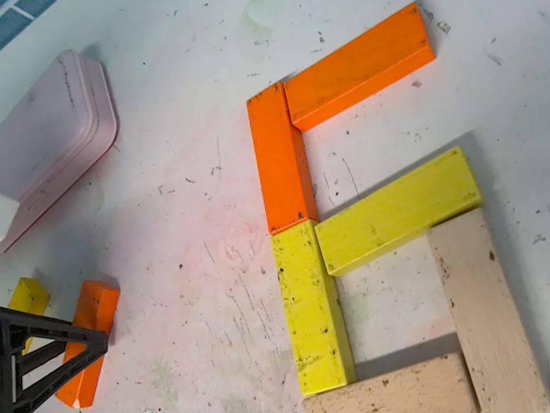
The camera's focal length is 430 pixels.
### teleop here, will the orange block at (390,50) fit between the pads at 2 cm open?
No.

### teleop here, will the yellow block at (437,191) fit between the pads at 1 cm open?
No.

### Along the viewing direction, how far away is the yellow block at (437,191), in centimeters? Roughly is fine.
I'd estimate 21 cm.

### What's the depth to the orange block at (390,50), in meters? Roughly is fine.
I'd say 0.24 m.

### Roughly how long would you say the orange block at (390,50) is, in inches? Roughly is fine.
My estimate is 3 in.

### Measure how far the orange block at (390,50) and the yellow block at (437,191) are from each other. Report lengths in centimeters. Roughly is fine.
Best guess: 8 cm.

